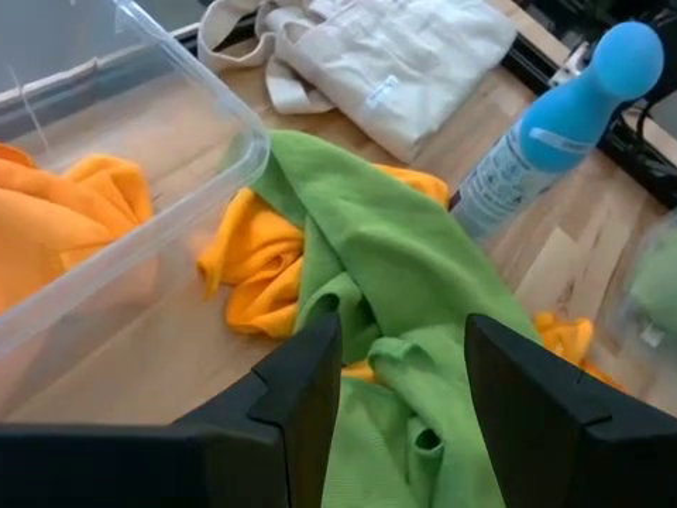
- Could you estimate how far the point at <649, 329> is from the camera in cm?
- 45.9 cm.
- Estimate depth: the point at <557, 397>. Report lengths in cm.
- Close to 6.4 cm.
- Tell me how far into the scene the point at <364, 50> sits, measured from the camera. Report lengths in cm.
- I'd estimate 49.9 cm.
- Give me the depth of the point at <54, 131>. Report lengths in cm.
- The depth is 39.6 cm.
- Is the point at <265, 99> located more distant from the camera compared to the point at <569, 213>? Return a boolean.
- false
- I'd like the distance from the camera to the point at <364, 435>. Report lengths in cm.
- About 27.8 cm.
- What is the distance between the point at <54, 131> and the point at <649, 329>, measured point to point in cm?
- Best guess: 59.8 cm.
